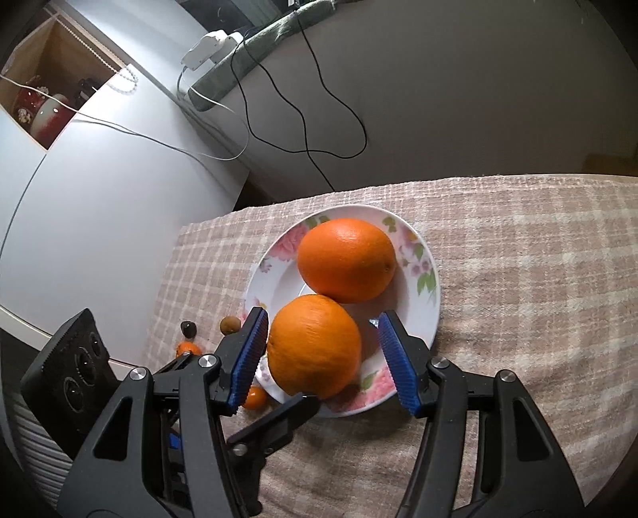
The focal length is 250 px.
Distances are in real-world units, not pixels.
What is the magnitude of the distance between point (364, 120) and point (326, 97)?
9.7 centimetres

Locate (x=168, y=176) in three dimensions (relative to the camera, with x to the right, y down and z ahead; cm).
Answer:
(-36.5, -18.0, 48.9)

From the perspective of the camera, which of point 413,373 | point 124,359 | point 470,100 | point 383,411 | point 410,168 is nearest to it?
point 413,373

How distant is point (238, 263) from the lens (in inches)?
12.68

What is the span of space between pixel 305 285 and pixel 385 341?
13.9 centimetres

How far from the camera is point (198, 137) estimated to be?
1.809 feet

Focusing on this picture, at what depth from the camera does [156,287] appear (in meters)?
0.462

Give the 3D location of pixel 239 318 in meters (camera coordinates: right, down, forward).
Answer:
(-0.096, 0.079, 0.275)

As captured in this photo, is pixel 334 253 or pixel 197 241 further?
pixel 197 241

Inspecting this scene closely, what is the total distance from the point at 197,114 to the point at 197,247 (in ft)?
1.251

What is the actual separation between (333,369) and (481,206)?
18.2 centimetres

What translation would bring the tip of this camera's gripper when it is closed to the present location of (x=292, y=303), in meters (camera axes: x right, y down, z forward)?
(-0.019, -0.003, 0.026)

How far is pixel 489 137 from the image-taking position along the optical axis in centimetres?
39.5

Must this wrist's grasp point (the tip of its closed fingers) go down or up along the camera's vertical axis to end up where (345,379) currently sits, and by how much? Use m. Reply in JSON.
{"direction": "down", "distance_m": 0.043}

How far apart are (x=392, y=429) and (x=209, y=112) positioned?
69.2cm

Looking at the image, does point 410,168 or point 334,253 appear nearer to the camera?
point 334,253

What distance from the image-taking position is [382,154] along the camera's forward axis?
545 millimetres

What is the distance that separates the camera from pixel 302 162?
0.617 meters

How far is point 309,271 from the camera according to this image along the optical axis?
176mm

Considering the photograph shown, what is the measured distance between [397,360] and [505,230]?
16.0cm

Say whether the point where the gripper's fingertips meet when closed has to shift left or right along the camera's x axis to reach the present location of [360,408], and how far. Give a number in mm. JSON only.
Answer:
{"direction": "right", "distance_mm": 25}

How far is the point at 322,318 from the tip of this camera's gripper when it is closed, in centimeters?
1.1

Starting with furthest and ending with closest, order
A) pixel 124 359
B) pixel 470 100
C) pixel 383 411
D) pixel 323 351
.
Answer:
pixel 124 359 → pixel 470 100 → pixel 383 411 → pixel 323 351

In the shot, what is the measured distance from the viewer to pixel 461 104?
355 millimetres

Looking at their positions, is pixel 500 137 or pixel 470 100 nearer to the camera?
pixel 470 100

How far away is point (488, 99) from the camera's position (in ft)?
1.045

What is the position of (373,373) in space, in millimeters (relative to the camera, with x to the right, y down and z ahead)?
(37, 86, 156)
